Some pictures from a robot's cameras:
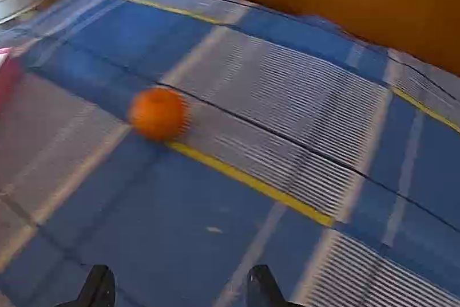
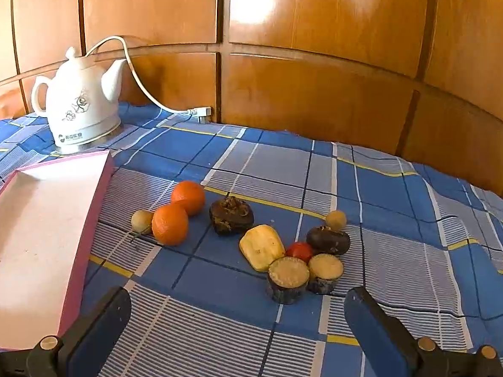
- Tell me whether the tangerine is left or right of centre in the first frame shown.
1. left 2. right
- 1
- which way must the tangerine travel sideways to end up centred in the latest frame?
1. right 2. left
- 1
